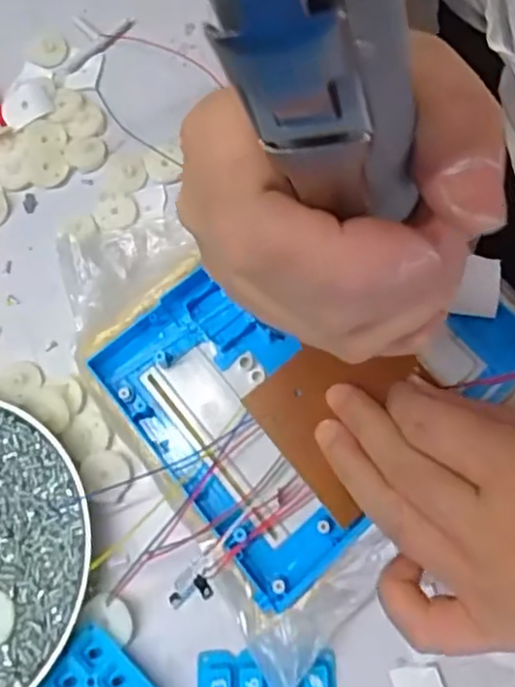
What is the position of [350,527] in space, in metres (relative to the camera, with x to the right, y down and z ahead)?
(0.038, 0.072, 0.290)

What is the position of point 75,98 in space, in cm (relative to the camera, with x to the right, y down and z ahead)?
(-10.9, -15.0, 38.0)

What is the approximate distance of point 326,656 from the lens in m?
0.313

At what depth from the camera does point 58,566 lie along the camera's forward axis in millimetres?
315

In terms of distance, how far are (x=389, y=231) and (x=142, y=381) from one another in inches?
8.00

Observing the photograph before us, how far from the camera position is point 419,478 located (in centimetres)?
25.5

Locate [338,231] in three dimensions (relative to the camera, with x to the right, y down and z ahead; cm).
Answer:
(1.6, -2.4, 13.2)

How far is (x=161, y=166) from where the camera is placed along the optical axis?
0.368m

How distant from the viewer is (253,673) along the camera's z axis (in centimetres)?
30.9

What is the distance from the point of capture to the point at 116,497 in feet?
1.092

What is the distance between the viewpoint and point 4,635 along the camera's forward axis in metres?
0.307

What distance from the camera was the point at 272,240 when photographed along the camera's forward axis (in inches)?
5.22

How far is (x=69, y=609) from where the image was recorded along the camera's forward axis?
0.308 m
